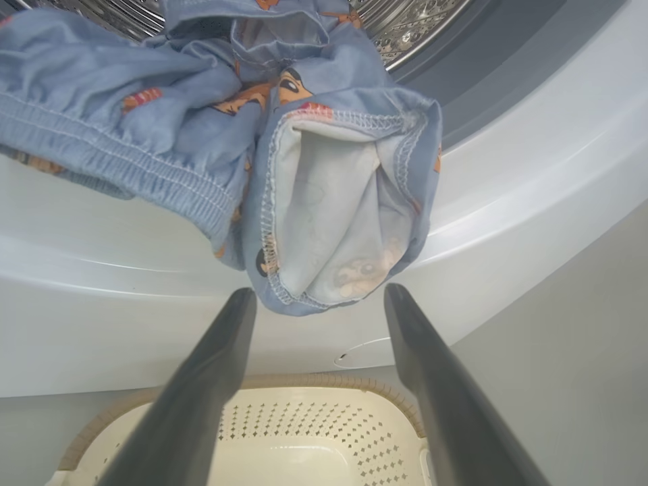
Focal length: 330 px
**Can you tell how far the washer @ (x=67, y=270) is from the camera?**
The washer @ (x=67, y=270) sits about 19.5 cm away.

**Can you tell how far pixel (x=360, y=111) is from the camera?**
Pixel (x=360, y=111) sits about 14.0 cm away.

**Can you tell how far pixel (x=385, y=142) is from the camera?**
Pixel (x=385, y=142) sits about 14.8 cm away.

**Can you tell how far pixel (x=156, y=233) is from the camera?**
Pixel (x=156, y=233) sits about 20.2 cm away.

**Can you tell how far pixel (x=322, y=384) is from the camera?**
Pixel (x=322, y=384) sits about 30.0 cm away.

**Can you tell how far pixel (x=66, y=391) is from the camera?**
Pixel (x=66, y=391) sits about 31.8 cm away.

